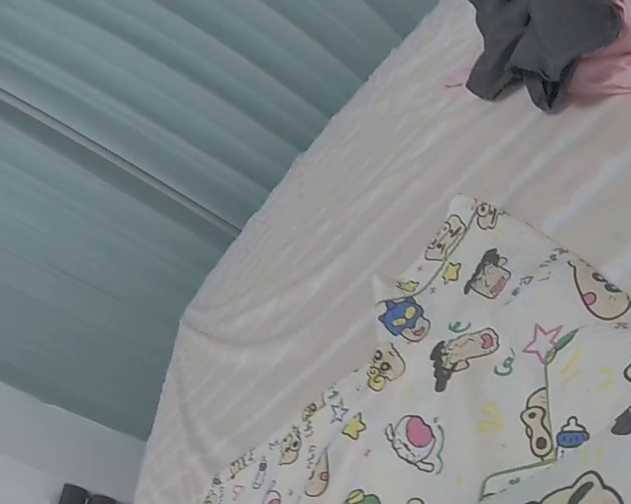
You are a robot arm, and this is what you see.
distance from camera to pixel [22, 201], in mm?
It's 1544 mm away.
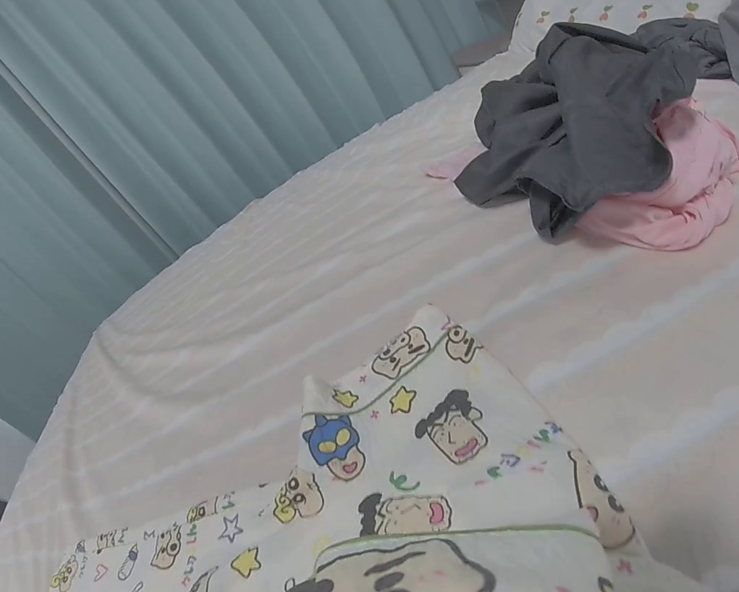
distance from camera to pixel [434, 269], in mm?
It's 389 mm away.
